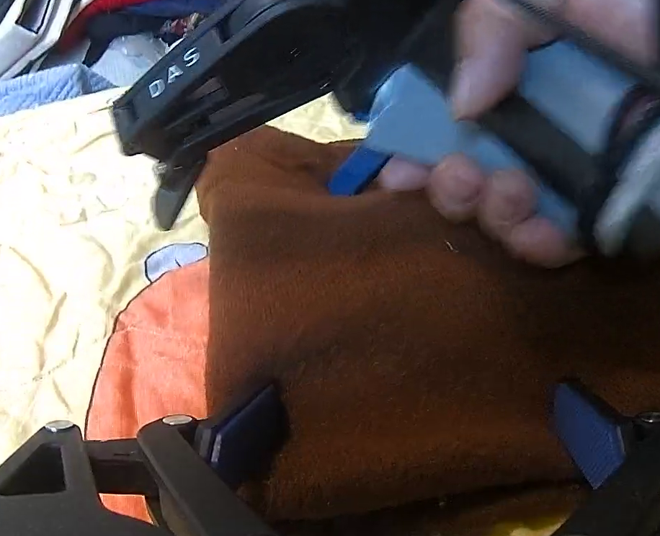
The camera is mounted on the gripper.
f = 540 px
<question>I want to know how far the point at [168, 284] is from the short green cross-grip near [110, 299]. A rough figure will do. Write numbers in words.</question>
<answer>not found</answer>
